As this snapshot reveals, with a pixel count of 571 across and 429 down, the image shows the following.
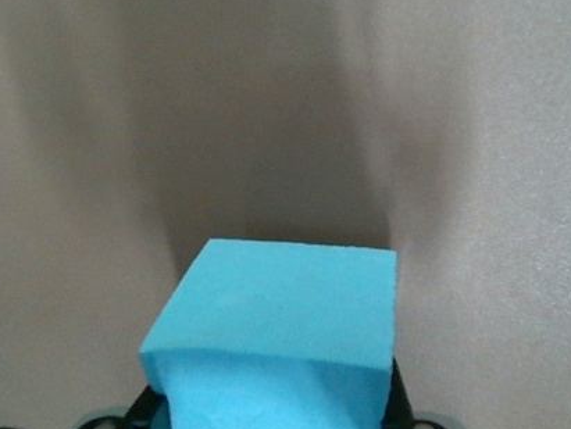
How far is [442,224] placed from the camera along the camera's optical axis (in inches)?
6.57

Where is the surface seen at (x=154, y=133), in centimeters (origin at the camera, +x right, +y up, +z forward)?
(-4.3, 2.7, 18.1)

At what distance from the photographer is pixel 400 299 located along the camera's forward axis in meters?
0.179

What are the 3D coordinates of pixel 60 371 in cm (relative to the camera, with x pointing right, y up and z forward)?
(-9.3, -6.5, 23.0)

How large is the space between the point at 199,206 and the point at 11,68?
0.260 feet

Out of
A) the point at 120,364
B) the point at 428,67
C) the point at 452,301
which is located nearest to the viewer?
the point at 428,67

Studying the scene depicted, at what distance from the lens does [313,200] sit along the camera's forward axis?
17.5 centimetres

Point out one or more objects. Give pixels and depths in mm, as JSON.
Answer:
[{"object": "light blue cube", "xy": [277, 336], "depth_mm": 122}]

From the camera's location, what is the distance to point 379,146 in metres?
0.164

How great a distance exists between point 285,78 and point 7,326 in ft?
0.519

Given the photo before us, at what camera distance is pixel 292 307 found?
0.132 meters

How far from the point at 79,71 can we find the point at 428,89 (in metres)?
0.113

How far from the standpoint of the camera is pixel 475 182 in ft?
0.524

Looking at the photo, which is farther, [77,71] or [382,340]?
[77,71]

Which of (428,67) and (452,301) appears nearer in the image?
(428,67)

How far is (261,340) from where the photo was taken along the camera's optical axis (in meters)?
0.121

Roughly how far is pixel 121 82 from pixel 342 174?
0.078m

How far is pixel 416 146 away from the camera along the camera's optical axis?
16.1 cm
